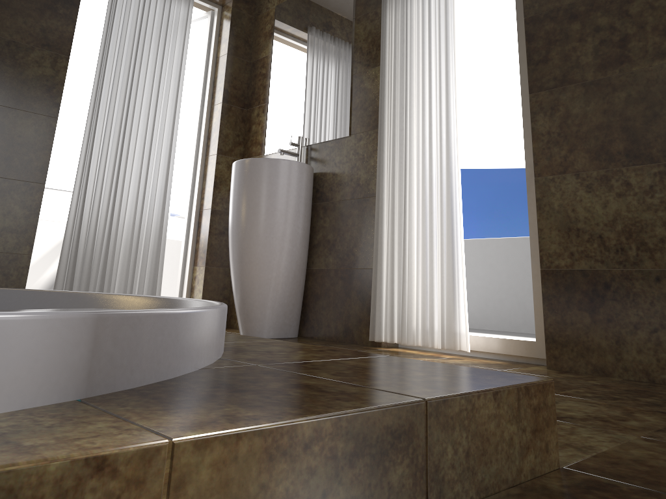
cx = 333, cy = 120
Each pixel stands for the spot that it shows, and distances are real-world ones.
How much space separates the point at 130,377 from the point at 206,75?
135 inches

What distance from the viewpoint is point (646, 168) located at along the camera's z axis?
6.49 ft

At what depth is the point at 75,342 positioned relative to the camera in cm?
58

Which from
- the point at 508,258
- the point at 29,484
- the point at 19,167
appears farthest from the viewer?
the point at 508,258

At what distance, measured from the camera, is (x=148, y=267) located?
3.20m

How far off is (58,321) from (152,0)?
323 centimetres

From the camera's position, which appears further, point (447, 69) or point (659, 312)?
point (447, 69)

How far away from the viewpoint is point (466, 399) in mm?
719

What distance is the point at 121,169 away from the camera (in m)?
3.17

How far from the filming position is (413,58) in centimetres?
286

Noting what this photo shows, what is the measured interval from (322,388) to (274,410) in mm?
159

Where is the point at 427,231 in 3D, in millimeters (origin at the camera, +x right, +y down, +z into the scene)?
(428, 503, 2541)

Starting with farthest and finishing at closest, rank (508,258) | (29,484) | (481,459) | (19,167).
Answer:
(508,258) → (19,167) → (481,459) → (29,484)

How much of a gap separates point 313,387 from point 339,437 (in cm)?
15

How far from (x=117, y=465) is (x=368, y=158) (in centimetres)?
257

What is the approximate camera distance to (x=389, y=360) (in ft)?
3.42

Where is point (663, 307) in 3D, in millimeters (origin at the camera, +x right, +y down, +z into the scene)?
(1084, 612, 1842)

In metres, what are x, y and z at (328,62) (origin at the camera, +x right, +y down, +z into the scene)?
(-0.03, -0.35, 3.38)

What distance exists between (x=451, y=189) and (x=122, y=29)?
6.98 feet

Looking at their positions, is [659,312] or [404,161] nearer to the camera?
[659,312]

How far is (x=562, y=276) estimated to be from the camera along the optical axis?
2.10 metres

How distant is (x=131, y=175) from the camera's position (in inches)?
126

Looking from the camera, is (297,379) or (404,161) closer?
(297,379)
